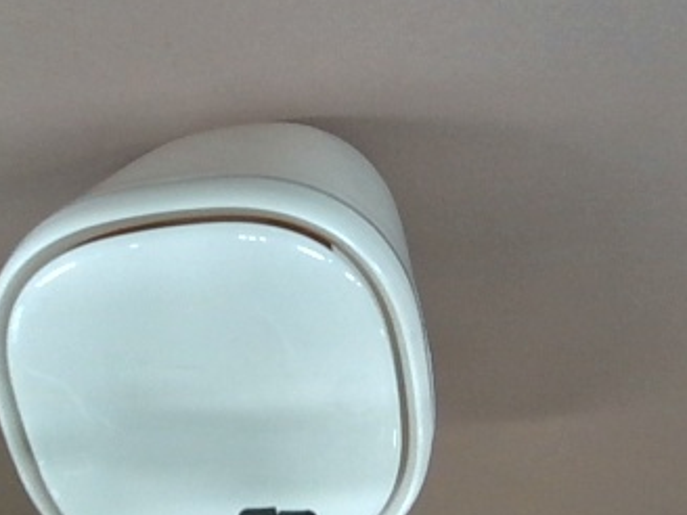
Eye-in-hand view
Q: What's the camera's distance to the surface at (x=331, y=273)?
A: About 8.7 in
Q: Report the depth value at the surface at (x=47, y=342).
A: About 9.1 in
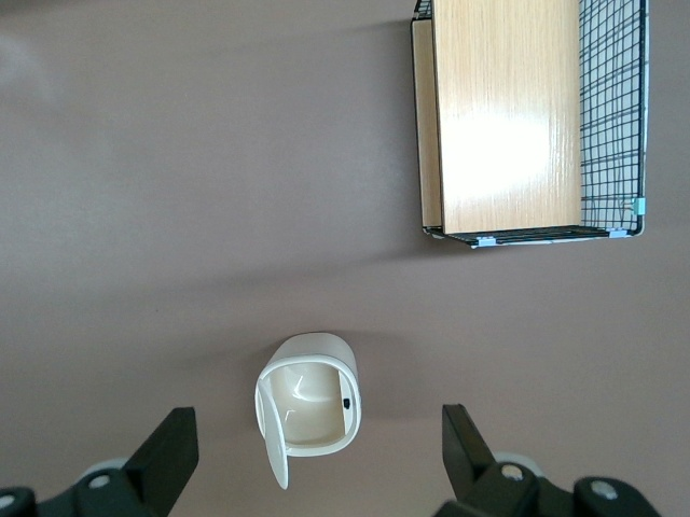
Q: What's the camera's distance to the surface at (x=433, y=333)?
A: About 25.5 in
Q: Report the depth value at the surface at (x=243, y=26).
A: About 23.5 in
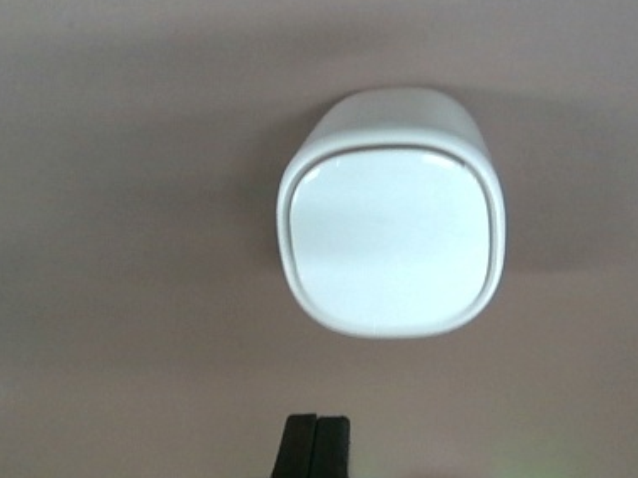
Q: What's the camera's distance to the surface at (x=238, y=391)?
A: About 24.5 in
Q: Report the depth value at the surface at (x=457, y=263).
A: About 14.7 in
